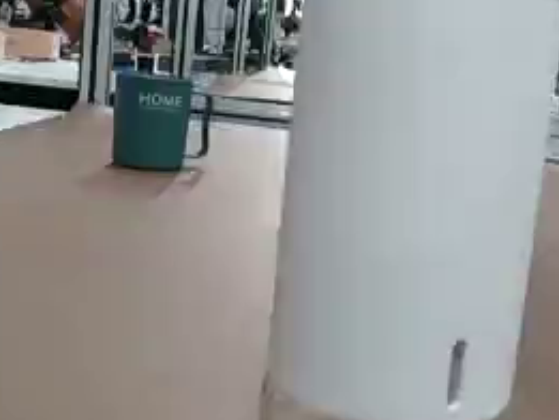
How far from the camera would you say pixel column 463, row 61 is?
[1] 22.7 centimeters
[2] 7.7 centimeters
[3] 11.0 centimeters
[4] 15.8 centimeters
4
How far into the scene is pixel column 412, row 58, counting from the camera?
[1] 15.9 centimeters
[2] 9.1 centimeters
1
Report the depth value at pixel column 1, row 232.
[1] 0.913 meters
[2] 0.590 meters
2
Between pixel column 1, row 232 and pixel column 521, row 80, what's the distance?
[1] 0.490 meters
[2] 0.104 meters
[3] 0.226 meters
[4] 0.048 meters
1
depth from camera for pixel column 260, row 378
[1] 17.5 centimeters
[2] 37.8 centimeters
2
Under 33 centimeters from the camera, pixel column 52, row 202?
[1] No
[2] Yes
1
